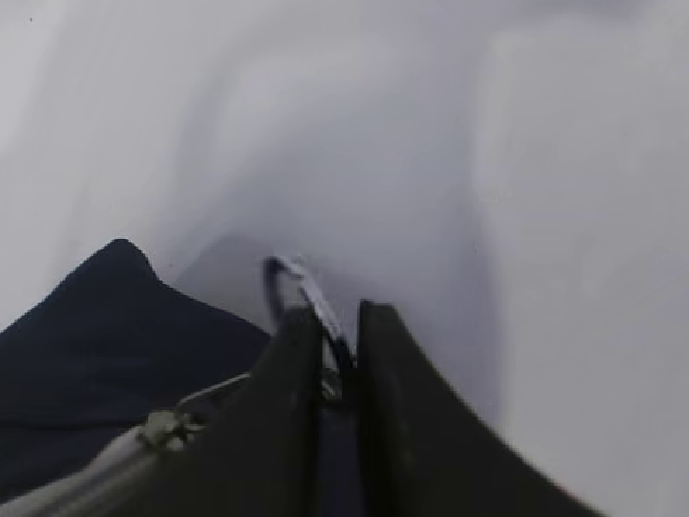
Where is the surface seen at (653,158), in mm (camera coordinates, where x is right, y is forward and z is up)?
(93, 207, 30)

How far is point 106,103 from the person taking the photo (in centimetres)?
27.1

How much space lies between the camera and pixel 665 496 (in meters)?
0.213

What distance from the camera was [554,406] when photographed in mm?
221

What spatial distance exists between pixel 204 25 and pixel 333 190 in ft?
0.268

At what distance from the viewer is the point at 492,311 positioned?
226 mm

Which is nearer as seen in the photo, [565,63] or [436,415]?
[436,415]

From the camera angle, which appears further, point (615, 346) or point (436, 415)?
point (615, 346)

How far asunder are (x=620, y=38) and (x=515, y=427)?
167 mm

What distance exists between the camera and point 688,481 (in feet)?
0.690

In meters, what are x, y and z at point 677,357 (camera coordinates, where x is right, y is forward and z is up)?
(0.099, 0.209, -0.029)

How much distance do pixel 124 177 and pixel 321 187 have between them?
8.3 cm

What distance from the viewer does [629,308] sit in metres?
0.212

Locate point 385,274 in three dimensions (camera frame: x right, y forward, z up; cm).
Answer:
(1.4, 23.7, -0.5)

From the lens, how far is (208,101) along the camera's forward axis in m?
0.256

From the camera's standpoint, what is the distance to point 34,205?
0.283 m

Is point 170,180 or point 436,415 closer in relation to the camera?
point 436,415

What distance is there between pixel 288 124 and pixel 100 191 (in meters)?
0.085

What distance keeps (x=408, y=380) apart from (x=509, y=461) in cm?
1.9

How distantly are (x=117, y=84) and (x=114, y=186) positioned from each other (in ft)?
0.131

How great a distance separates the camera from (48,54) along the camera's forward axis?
0.279 m
